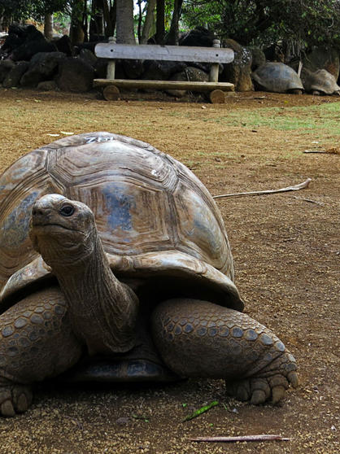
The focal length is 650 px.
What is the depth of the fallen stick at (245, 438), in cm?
173.0
